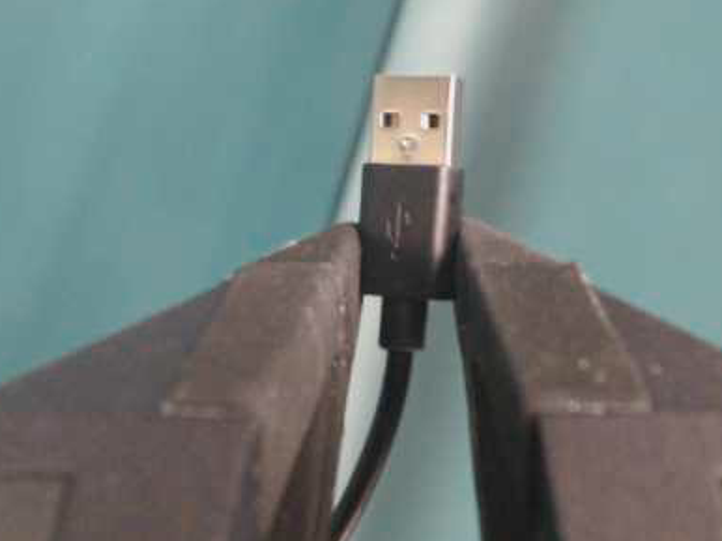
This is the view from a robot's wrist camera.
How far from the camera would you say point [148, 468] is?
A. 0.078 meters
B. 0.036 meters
A
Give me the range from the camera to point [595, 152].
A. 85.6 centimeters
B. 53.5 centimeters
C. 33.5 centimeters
B
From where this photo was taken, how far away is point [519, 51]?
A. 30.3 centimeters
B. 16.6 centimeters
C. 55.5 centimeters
C
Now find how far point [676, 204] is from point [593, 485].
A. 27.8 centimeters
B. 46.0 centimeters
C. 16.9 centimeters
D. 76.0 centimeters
B
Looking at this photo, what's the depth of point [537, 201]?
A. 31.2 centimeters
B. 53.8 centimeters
B
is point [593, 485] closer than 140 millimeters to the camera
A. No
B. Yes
B
